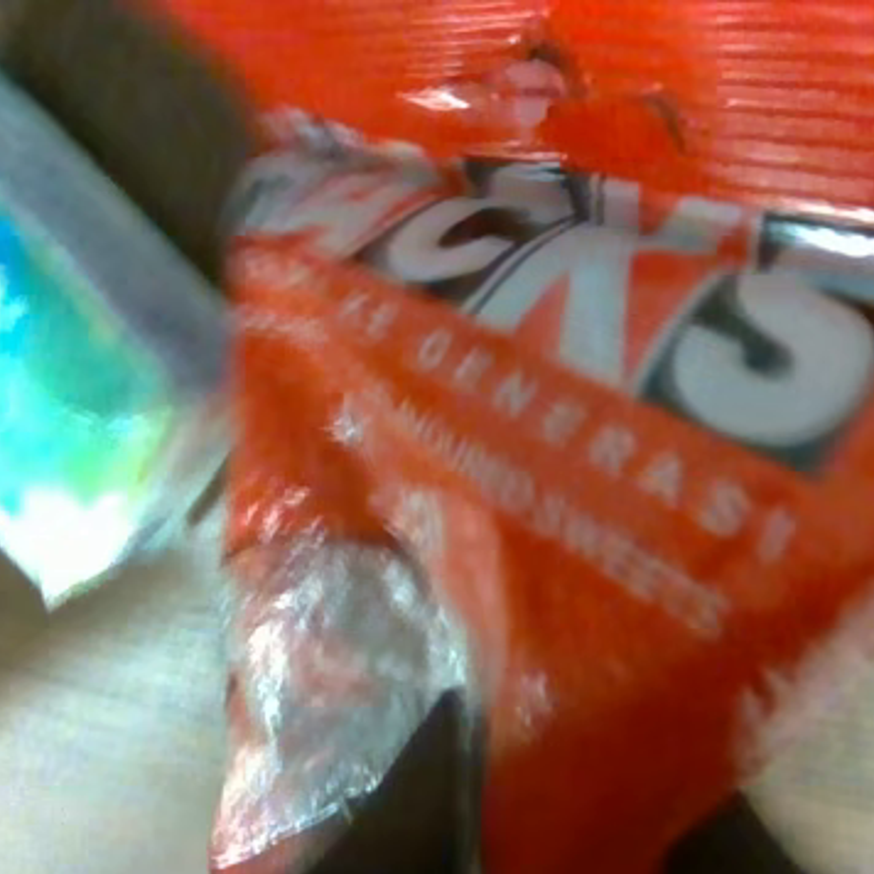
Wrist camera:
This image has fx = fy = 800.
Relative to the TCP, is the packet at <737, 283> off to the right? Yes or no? yes
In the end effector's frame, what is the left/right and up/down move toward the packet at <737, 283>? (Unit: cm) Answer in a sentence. To center the packet at <737, 283> on the tool axis, the gripper moves 2.2 cm to the right and 4.9 cm up.
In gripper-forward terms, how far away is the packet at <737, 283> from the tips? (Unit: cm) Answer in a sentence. Along the tool axis, the packet at <737, 283> sits beyond the tool tip by 2.2 cm.
